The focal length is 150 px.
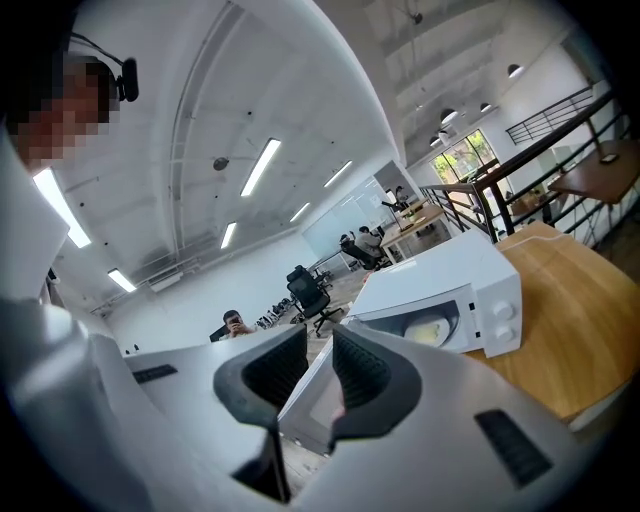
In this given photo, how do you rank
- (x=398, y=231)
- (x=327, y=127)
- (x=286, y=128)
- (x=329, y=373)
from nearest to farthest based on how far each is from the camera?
1. (x=329, y=373)
2. (x=398, y=231)
3. (x=286, y=128)
4. (x=327, y=127)

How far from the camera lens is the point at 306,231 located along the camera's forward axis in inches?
233.72

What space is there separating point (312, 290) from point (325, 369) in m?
2.469

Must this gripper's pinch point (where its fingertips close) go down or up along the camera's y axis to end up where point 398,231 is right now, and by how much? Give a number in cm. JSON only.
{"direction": "up", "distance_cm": 38.3}

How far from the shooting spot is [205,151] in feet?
6.123

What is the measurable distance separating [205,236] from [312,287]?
3606mm

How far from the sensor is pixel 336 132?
3.270 metres

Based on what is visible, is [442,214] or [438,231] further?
[438,231]

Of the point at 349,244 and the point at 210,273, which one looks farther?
the point at 210,273

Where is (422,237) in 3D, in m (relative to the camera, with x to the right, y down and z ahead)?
(2.560, -0.403, 3.373)

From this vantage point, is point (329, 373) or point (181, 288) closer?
point (329, 373)

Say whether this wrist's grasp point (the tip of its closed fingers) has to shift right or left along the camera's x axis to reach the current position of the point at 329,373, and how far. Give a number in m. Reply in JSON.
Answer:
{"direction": "right", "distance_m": 0.028}

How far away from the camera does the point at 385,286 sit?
18.68 inches

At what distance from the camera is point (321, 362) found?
1.046 feet

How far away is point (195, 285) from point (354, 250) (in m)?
4.417

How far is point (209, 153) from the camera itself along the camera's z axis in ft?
6.414

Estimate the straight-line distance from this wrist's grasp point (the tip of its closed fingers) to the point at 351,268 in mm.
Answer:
4793

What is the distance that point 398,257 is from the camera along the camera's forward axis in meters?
3.143

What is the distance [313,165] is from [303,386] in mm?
4927

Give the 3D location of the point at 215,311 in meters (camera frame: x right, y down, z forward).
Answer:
(-2.975, 1.643, 3.612)

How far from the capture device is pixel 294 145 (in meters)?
3.049

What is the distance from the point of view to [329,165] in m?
4.566

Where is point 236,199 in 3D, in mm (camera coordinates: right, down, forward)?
(-2201, -1413, 3527)

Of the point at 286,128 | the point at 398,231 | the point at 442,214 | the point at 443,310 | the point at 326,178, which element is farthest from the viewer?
the point at 326,178

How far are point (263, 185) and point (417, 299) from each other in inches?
169.10

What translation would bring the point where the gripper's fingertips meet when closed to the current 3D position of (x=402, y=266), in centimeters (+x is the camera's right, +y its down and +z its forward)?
(30.9, -0.5, 41.0)

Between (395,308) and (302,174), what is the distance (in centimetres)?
478.9
